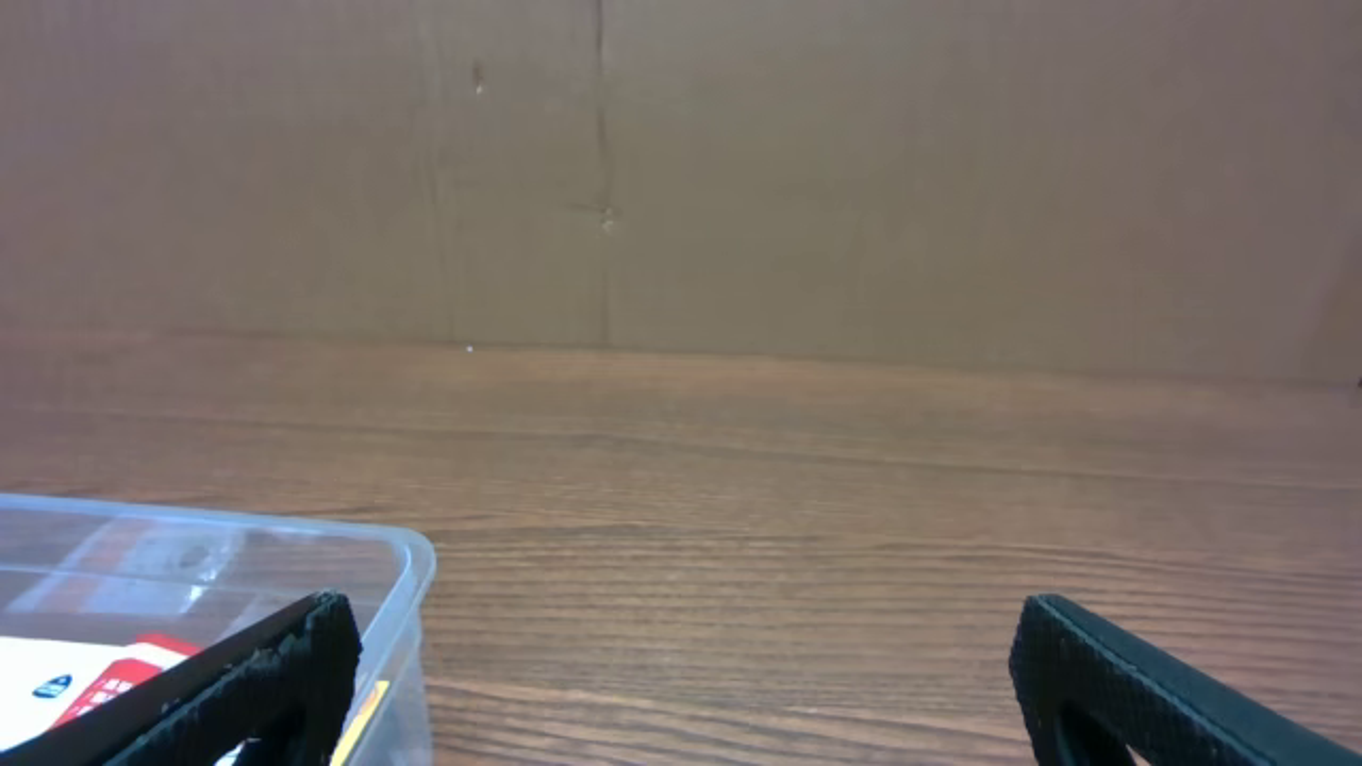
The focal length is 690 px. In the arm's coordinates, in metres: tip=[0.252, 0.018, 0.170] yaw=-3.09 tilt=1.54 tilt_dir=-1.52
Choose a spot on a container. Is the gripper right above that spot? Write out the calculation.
Container: pixel (120, 571)
Where the gripper would land: below the image
Error right in the image: about -0.219 m
Error up in the image: about 0.136 m
Image right, in the arm's axes = (cos(yaw), sin(yaw)) = (cos(-3.09), sin(-3.09)) = (-0.999, -0.052)
Image up, in the arm's axes = (-sin(yaw), cos(yaw)) = (0.052, -0.999)
Move = error right * image right + error up * image up = -0.219 * (-0.999, -0.052) + 0.136 * (0.052, -0.999) = (0.226, -0.124) m
New position = tip + move = (0.252, 0.018) + (0.226, -0.124) = (0.478, -0.106) m
Distance to move = sqrt(0.226^2 + (-0.124)^2) = 0.258 m
Lined up (within 0.02 m)? 0.258 >= 0.02, so no
